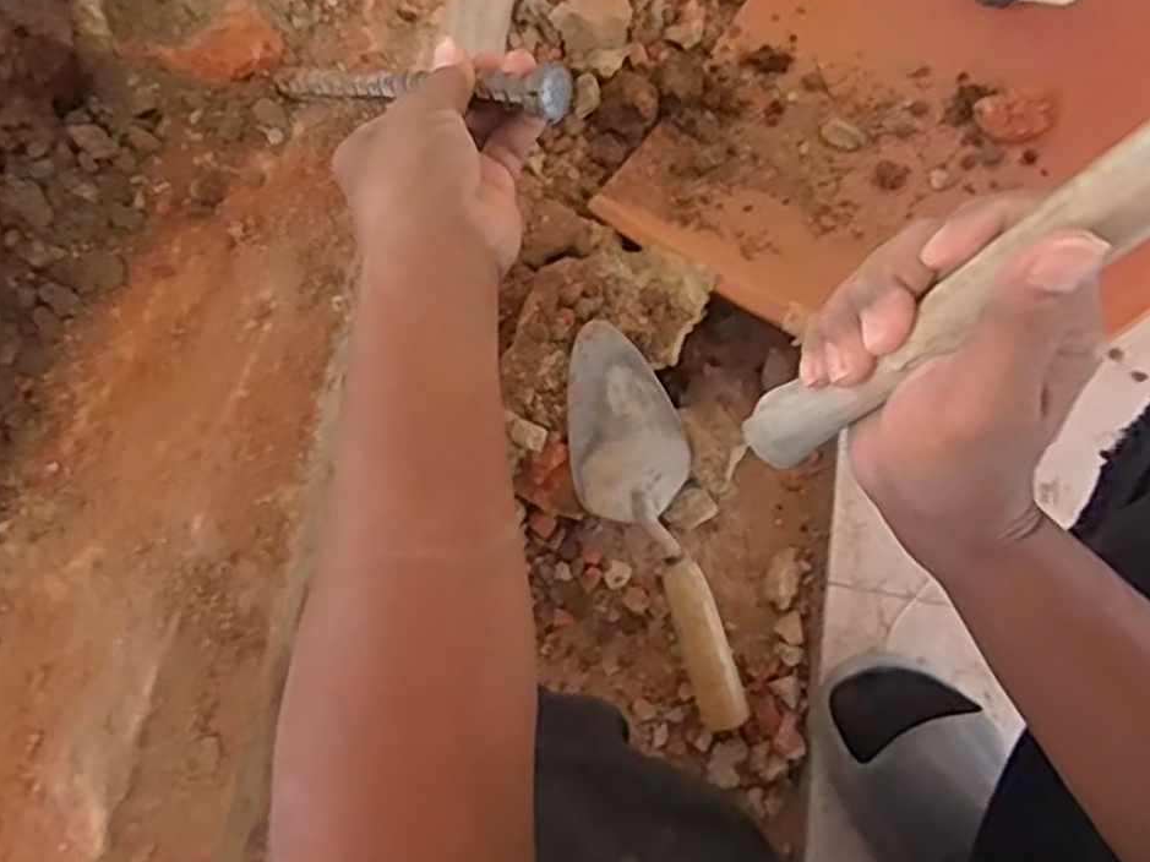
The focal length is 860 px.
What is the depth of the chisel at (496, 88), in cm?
41.2
